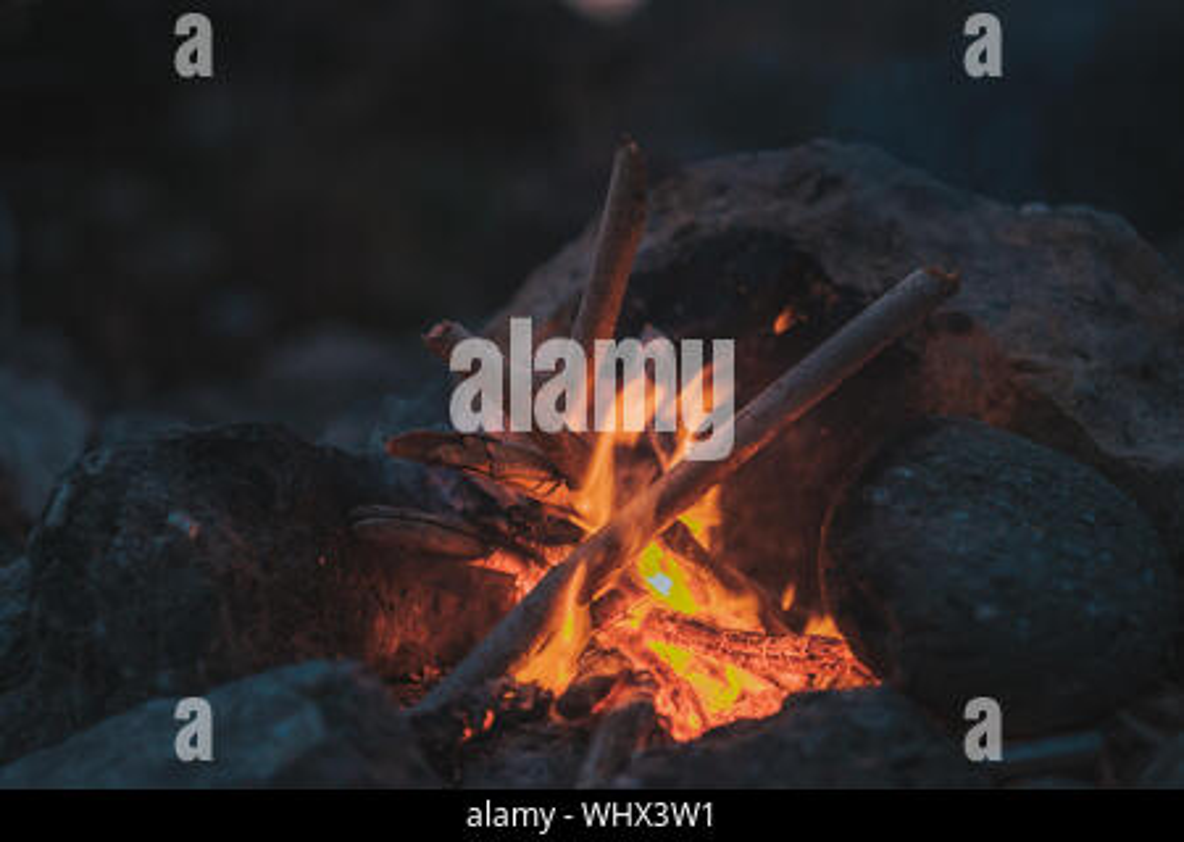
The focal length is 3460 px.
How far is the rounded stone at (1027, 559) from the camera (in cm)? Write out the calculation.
Opposite edges: (827, 581), (1180, 581)
Real size ≈ 26.2 cm
Size in the image = 1180 − 827 = 353 px
Distance from the camera = focal length × real size / size in the image = 3460 × 26.2 / 353 = 256.8 cm
